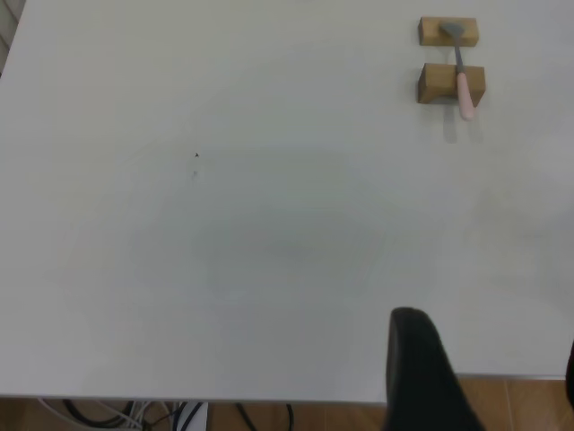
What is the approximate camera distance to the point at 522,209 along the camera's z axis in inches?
20.30

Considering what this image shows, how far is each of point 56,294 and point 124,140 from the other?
6.55 inches

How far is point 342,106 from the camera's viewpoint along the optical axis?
0.574m

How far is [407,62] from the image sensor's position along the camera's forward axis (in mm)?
601

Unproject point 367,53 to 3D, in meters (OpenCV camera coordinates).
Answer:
(0.082, -0.186, 0.608)

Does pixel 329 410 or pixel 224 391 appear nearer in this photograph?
pixel 224 391

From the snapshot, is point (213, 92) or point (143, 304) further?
point (213, 92)

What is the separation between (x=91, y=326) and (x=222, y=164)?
191 mm

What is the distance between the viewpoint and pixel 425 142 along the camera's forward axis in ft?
1.812

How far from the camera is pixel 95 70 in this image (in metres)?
0.596

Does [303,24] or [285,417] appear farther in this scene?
[285,417]

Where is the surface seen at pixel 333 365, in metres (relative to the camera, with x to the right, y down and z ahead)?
(0.033, 0.117, 0.449)

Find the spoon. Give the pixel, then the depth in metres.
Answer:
(462, 75), 0.543 metres

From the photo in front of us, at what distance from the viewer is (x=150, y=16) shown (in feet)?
2.072

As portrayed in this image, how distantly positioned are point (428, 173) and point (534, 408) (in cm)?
94.2

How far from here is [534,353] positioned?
0.454 m

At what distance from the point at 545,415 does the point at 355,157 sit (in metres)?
0.989

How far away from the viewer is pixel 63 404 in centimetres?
135.1
